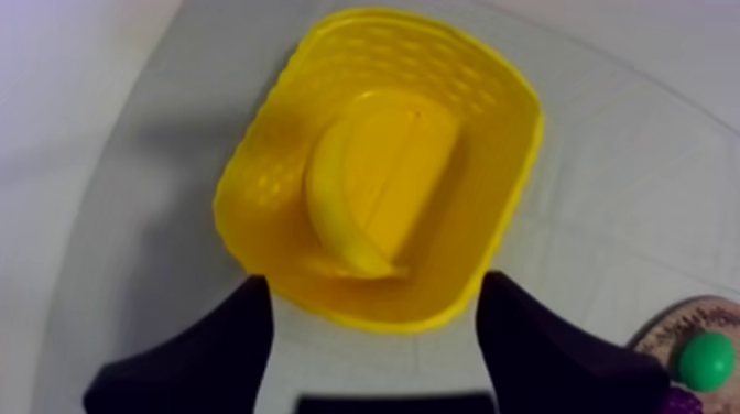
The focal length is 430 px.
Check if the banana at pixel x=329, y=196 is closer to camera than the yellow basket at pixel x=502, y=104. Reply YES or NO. NO
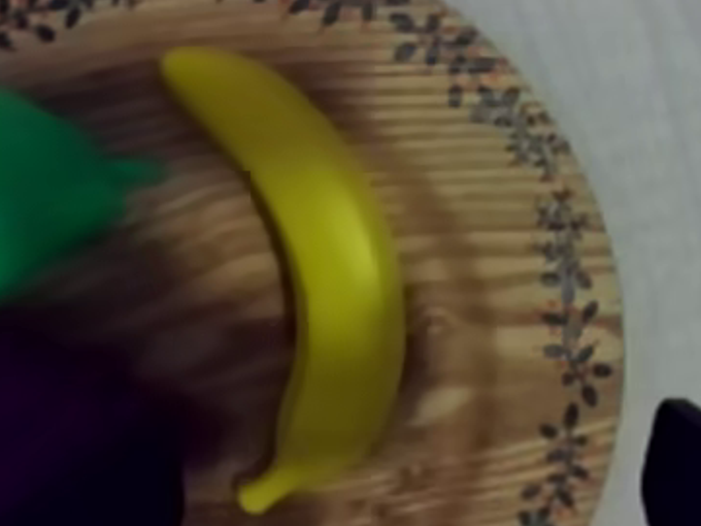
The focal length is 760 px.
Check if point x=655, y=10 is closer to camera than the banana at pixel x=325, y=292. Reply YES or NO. NO
